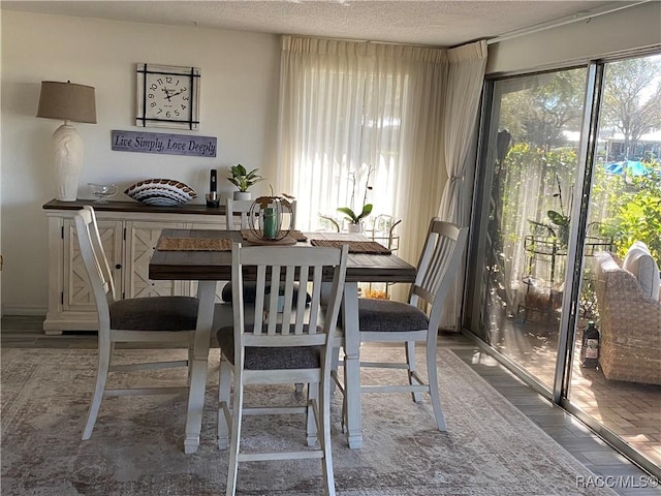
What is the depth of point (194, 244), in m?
3.260
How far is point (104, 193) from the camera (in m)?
4.824
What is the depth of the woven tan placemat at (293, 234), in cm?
368.0
